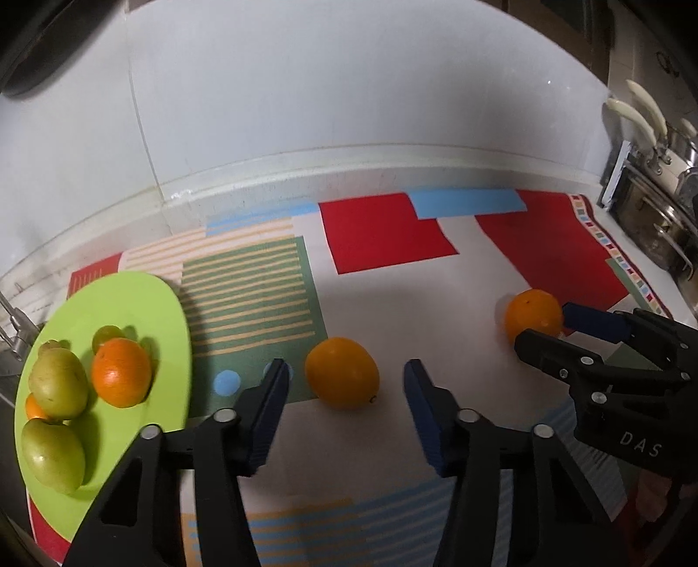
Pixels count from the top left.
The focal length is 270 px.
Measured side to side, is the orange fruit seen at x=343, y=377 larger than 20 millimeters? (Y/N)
Y

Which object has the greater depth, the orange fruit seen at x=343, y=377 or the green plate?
green plate

